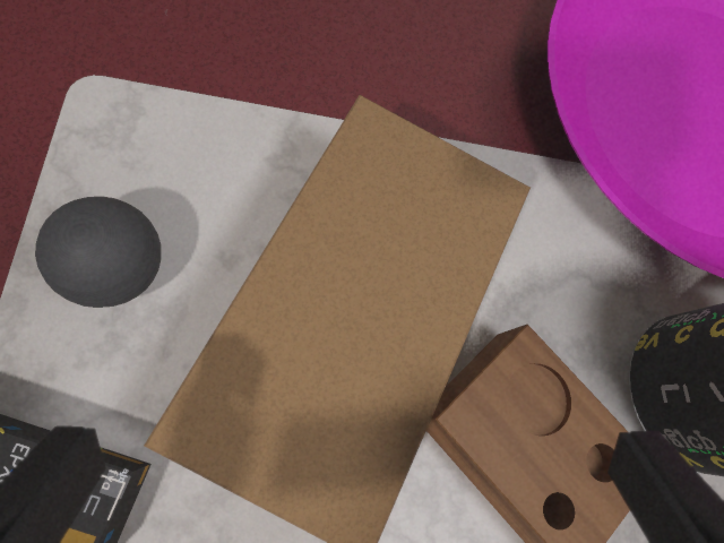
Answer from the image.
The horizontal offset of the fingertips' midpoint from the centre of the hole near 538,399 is 3.4 inches.
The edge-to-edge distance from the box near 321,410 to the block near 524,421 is 0.4 inches.
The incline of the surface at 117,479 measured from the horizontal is 0°.
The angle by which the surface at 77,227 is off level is 8°.
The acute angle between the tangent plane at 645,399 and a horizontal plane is 90°.
